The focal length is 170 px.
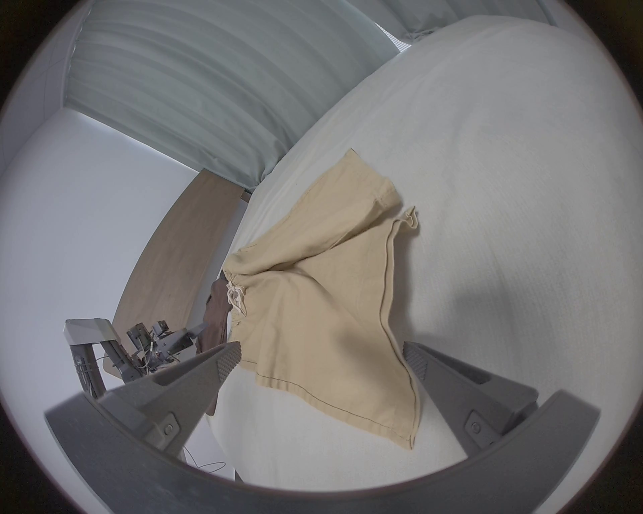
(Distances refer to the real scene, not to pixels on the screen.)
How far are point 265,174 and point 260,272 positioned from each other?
46.60 inches

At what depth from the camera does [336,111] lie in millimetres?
649

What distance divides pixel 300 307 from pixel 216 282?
50.5 centimetres

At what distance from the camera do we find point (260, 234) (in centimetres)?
56.3

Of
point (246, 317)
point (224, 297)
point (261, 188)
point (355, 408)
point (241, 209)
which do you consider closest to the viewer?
point (355, 408)

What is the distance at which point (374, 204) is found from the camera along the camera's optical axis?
166 mm

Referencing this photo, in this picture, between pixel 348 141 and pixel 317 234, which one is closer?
pixel 317 234

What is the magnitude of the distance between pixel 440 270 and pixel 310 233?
0.473ft

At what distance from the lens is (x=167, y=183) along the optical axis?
3.172 feet

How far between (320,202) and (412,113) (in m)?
0.232

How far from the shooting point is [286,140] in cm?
101.4

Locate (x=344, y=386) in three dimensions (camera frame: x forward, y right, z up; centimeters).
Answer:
(14.0, 2.2, -12.1)

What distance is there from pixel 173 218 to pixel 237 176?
59.9cm

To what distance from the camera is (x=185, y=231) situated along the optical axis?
2.992 ft

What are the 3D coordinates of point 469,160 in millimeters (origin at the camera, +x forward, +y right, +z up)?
(124, 145, 95)

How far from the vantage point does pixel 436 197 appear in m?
0.143

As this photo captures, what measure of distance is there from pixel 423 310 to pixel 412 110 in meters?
0.328

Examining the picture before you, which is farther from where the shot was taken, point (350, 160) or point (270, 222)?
point (270, 222)

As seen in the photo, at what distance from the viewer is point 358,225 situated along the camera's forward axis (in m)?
0.176

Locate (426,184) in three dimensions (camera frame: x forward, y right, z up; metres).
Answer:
(0.157, 0.111, 0.077)

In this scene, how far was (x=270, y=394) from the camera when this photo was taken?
21.1cm

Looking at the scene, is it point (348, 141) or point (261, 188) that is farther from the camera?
point (261, 188)

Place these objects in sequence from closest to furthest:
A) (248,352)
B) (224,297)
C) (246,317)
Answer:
(248,352), (246,317), (224,297)
